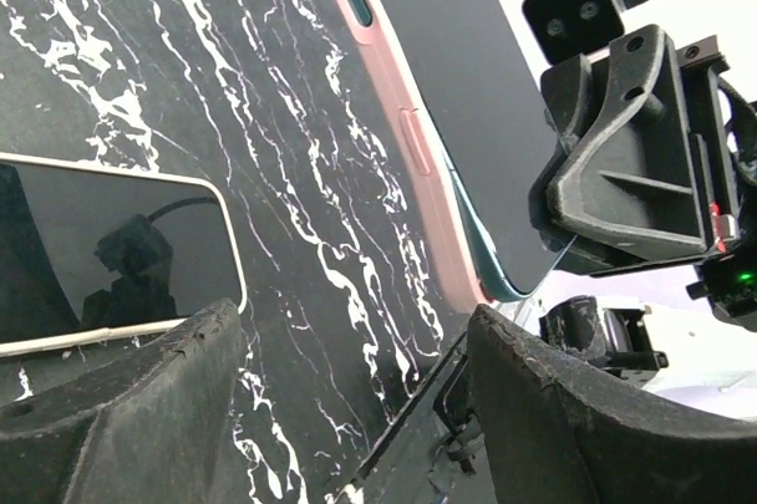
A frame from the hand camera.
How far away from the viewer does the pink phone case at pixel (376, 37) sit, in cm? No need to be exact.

13 cm

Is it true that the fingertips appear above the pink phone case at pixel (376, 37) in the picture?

no

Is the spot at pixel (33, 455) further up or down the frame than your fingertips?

down

